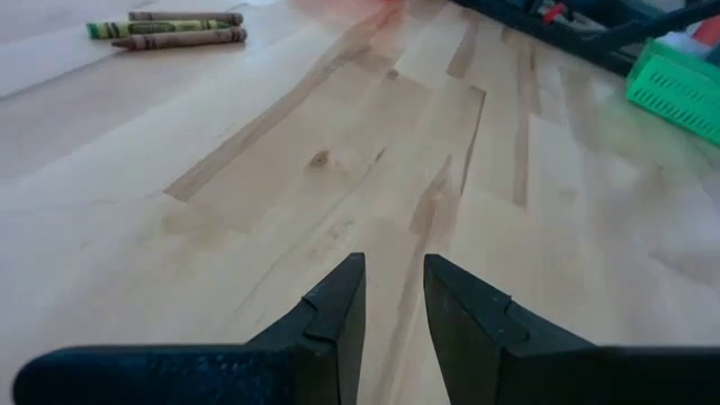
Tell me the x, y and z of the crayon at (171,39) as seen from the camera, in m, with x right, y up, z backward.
(-0.127, 0.110, -0.238)
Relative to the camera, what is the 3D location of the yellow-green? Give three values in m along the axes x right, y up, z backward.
(-0.151, 0.112, -0.228)
